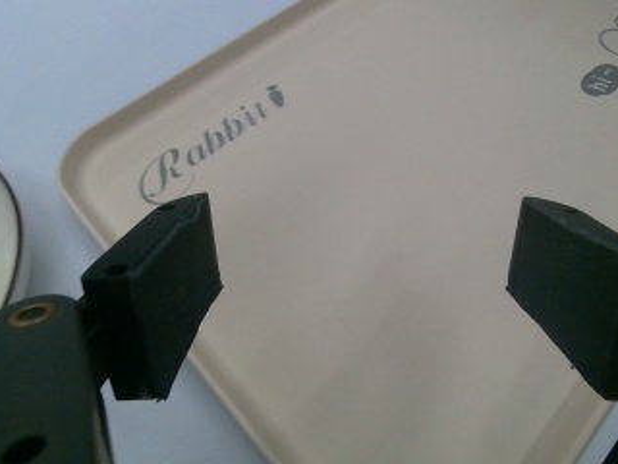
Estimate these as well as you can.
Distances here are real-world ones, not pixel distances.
### How much is the distance from the point at [483, 192] to the point at [458, 368]?
8.9 cm.

### In this picture, how far from the camera is the point at [483, 192]?
20.3 cm.

### Estimate the distance between the camera and the point at [309, 269].
19.2 cm.

### depth of the point at [58, 35]
31.1 cm.

### Length of the straight line joining the point at [309, 269] and the point at [535, 428]?
10.9 cm.

